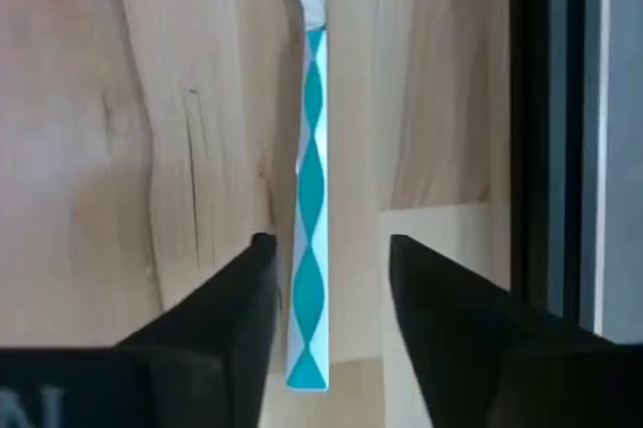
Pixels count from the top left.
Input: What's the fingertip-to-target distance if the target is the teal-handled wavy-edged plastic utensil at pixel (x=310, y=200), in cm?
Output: 4.0 cm.
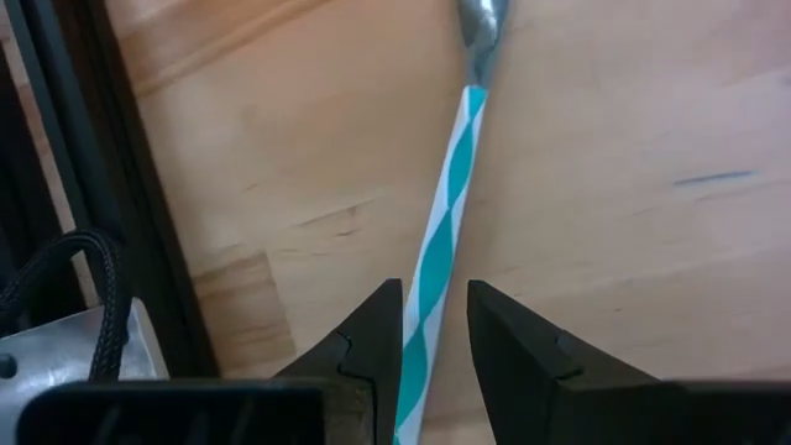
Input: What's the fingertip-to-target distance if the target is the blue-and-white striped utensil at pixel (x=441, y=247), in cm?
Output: 1.6 cm.
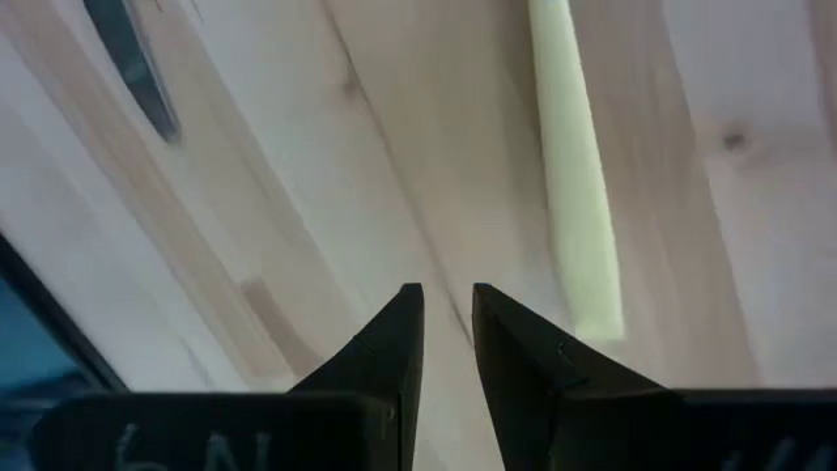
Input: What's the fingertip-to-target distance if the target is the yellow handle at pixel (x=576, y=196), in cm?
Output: 6.2 cm.
